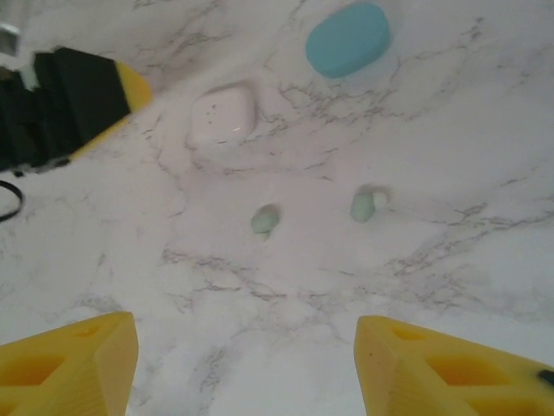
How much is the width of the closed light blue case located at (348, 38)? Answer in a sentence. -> A grasp on the closed light blue case located at (348, 38) requires a jaw opening of about 0.058 meters.
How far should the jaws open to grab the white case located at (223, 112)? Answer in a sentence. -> A grasp on the white case located at (223, 112) requires a jaw opening of about 0.060 meters.
